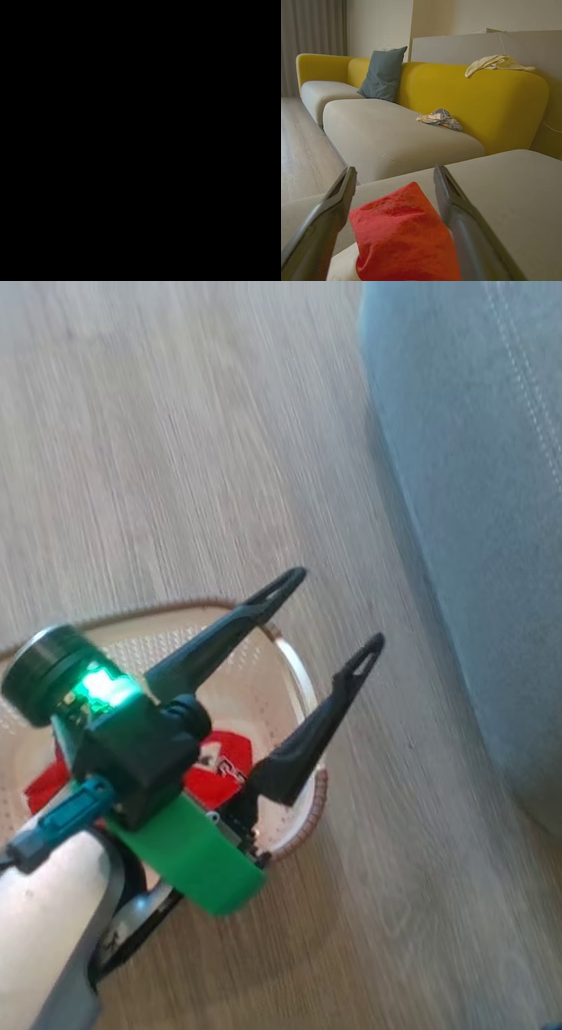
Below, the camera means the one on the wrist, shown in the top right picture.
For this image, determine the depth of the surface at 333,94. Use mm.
about 1566 mm

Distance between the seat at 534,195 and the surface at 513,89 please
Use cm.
about 53.4 cm

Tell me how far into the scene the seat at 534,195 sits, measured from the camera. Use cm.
about 56.2 cm

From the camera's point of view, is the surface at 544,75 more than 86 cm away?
yes

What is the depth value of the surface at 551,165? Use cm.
about 77.2 cm

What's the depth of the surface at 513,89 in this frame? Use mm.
about 928 mm

